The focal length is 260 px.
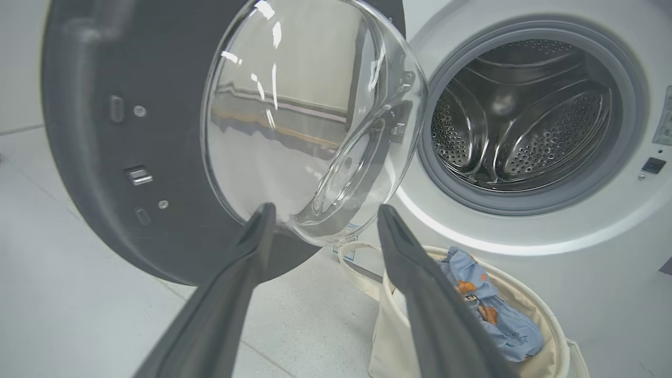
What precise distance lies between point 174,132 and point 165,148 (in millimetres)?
14

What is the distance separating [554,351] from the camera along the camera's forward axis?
0.394 m

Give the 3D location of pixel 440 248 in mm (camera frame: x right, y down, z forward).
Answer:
(238, 148, 584)

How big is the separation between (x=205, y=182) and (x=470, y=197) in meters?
0.509

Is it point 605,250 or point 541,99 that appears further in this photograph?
point 541,99

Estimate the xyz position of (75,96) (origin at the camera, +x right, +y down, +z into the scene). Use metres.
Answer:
(-0.159, -0.053, 0.150)

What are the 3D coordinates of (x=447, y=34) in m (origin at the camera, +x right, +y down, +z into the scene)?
(0.193, -0.257, 0.438)

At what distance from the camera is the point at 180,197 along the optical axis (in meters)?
0.222

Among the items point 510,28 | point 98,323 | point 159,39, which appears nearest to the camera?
point 159,39

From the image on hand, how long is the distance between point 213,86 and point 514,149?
81.9cm

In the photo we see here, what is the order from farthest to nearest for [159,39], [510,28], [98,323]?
[98,323]
[510,28]
[159,39]

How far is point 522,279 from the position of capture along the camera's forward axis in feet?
1.737

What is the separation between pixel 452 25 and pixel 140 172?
493 millimetres

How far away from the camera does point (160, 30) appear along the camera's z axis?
0.166m

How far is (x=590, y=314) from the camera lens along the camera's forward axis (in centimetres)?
48.8

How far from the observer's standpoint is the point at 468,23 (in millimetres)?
417

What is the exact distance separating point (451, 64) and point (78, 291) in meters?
1.010

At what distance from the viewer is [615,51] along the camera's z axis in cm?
34.2

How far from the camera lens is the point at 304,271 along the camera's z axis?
2.489ft

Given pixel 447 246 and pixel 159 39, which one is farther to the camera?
pixel 447 246

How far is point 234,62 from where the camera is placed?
7.89 inches

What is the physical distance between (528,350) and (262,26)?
569 mm

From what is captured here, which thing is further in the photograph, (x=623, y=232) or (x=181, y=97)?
(x=623, y=232)
